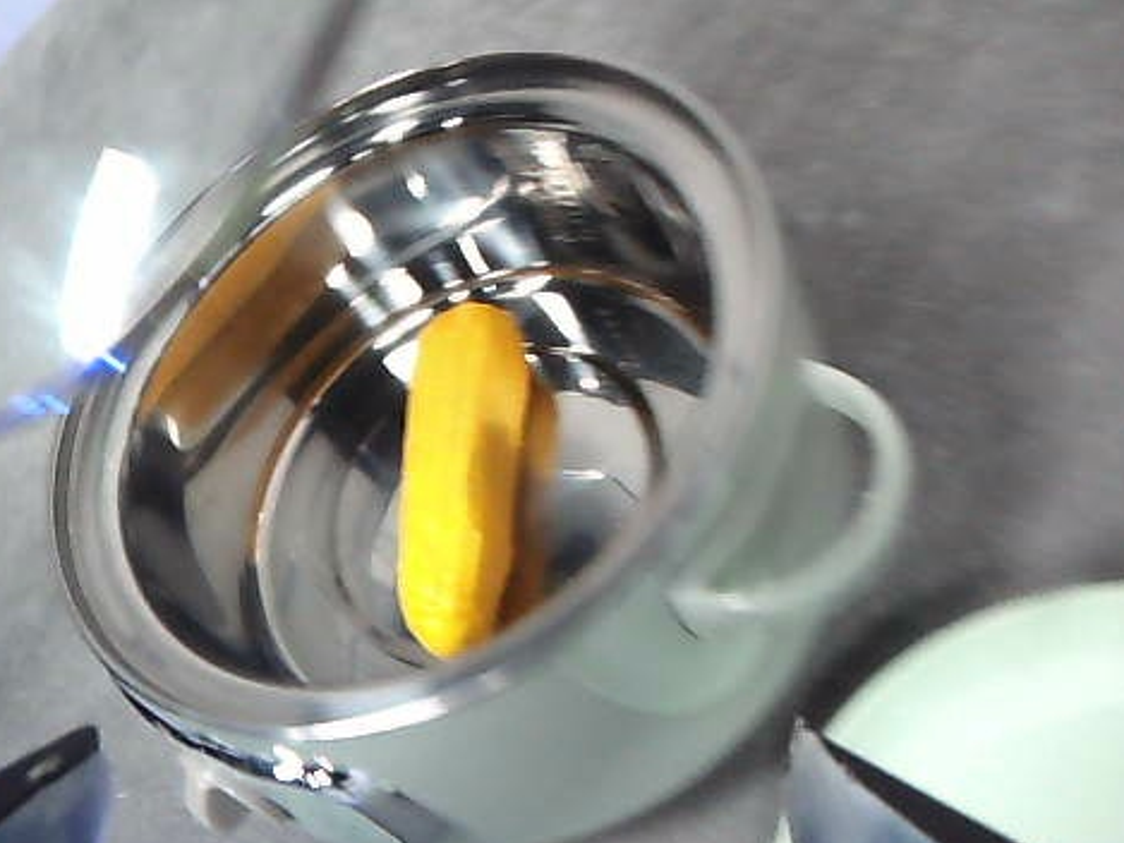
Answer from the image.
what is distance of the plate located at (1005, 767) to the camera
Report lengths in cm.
32.4
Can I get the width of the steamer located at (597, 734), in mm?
212
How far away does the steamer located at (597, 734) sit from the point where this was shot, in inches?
11.6
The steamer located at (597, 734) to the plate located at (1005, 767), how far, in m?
0.129
